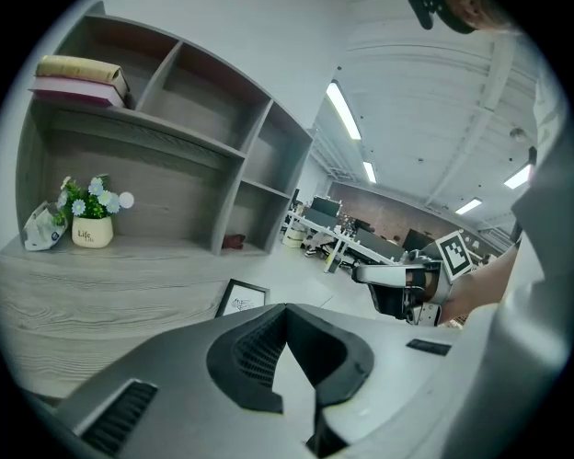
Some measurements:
**For this image, is pixel [347, 254] less than 600 centimeters away from the camera? Return JSON.**
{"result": true}

**Which of the two, pixel [241, 259] or pixel [407, 231], is further from the camera? Return JSON.**
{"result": "pixel [407, 231]"}

**If I'm looking through this camera, how far away is pixel [270, 168]? I need it in cm. No need to be exact. Return JSON.**
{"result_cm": 61}

**Looking at this photo, what's the depth of pixel [399, 243]? I need it in cm. No need to be exact. Return JSON.**
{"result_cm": 392}

